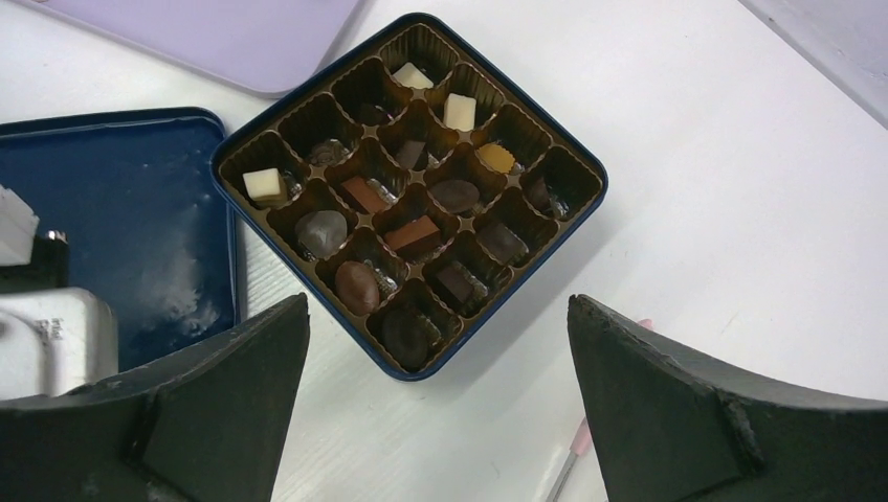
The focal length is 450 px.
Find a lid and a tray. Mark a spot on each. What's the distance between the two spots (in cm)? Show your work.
Lid: pixel (106, 172), depth ~ 31.1 cm
Tray: pixel (353, 110), depth ~ 31.3 cm
Gap in the image plane ~ 17.7 cm
Depth gap = 31.3 - 31.1 = 0.2 cm
Total distance = sqrt(gap in the image plane**2 + depth gap**2) = sqrt(17.7**2 + 0.2**2) = 17.7 cm
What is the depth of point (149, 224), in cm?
30.3
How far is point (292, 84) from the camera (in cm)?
34.3
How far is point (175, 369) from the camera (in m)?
0.085
